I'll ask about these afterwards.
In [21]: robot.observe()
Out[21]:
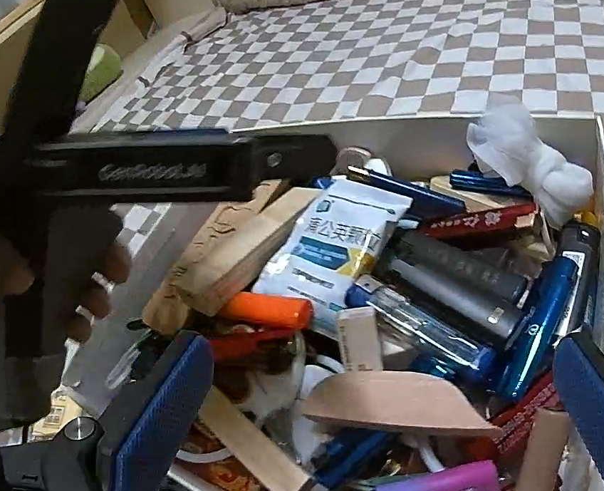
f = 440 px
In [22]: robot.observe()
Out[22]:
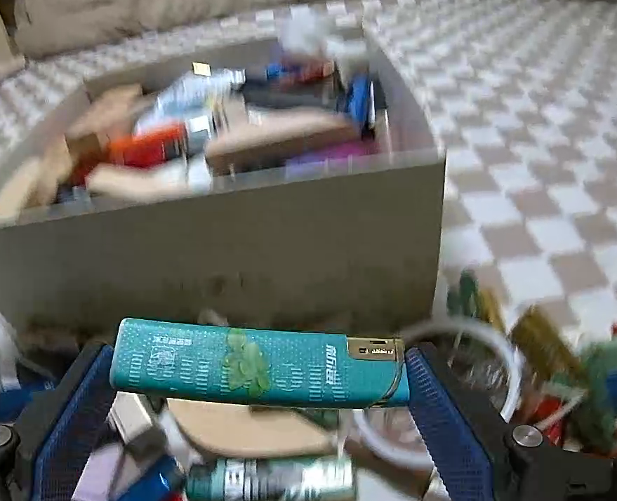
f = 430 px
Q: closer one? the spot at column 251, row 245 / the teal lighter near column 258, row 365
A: the teal lighter near column 258, row 365
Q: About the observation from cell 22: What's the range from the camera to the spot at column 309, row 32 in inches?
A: 13.6 in
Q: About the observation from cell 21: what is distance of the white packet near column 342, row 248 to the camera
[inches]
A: 10.1 in
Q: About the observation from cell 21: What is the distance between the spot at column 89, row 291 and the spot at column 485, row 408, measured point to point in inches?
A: 7.5 in
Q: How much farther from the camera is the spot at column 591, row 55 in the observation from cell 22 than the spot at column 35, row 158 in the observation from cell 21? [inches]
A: 16.2 in
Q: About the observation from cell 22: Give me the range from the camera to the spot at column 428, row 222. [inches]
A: 8.1 in
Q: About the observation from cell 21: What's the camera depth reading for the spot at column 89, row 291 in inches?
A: 7.2 in
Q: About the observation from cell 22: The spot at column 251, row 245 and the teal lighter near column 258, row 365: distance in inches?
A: 4.1 in
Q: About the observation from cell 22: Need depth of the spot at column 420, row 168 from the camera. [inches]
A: 7.2 in
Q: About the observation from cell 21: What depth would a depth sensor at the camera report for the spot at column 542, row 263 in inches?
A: 8.3 in
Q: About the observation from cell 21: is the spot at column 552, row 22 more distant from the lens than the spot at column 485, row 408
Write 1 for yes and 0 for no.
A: 1
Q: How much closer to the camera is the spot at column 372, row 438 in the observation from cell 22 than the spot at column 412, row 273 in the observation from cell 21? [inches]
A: 1.6 in
